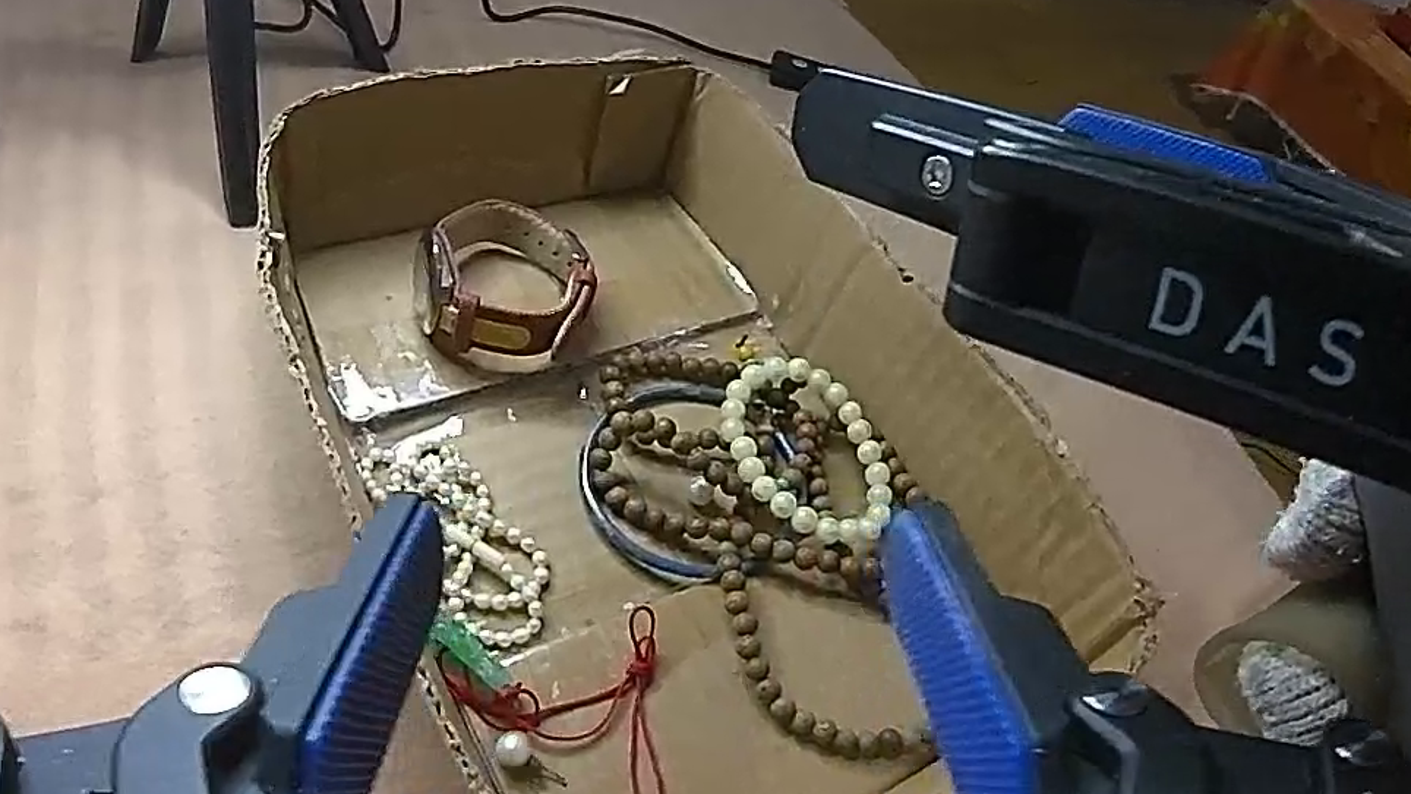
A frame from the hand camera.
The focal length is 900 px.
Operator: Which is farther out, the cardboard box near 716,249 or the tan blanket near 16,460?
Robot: the cardboard box
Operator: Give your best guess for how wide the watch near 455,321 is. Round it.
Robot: 6 centimetres
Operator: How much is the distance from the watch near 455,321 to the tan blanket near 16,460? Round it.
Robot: 15 centimetres
